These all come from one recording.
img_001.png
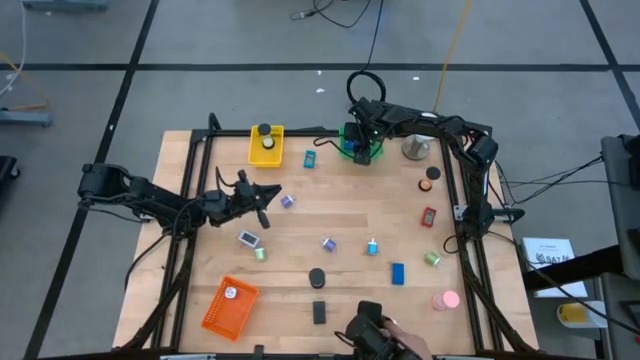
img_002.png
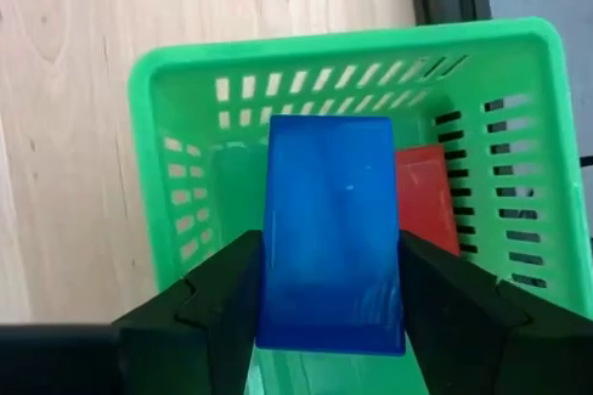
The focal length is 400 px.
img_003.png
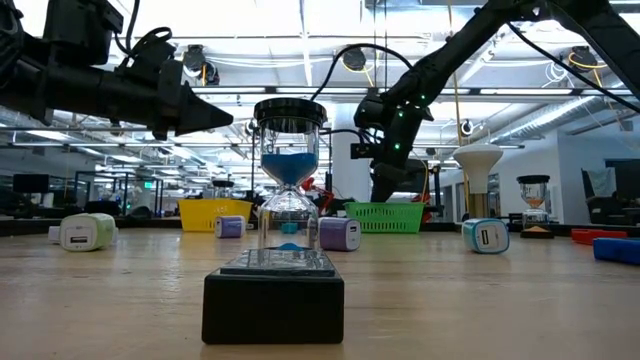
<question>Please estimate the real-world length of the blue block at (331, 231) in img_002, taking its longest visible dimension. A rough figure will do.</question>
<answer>It's 6 cm long.</answer>
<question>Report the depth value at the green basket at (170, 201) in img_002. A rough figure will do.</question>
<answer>10 cm, roughly.</answer>
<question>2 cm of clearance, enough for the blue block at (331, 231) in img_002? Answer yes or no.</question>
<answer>no</answer>
